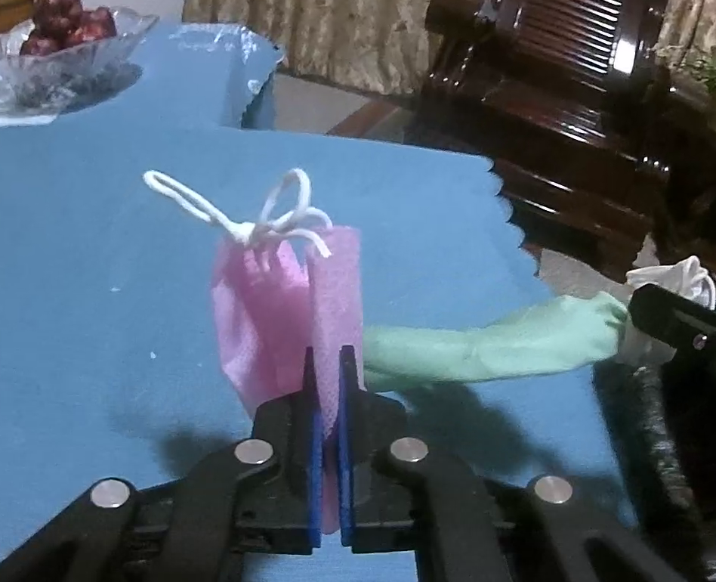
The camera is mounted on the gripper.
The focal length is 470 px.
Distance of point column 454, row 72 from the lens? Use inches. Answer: 46 inches or so.
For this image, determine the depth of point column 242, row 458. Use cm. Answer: Around 8 centimetres.
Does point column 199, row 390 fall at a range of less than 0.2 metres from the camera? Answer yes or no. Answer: no
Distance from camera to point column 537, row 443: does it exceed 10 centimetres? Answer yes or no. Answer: yes
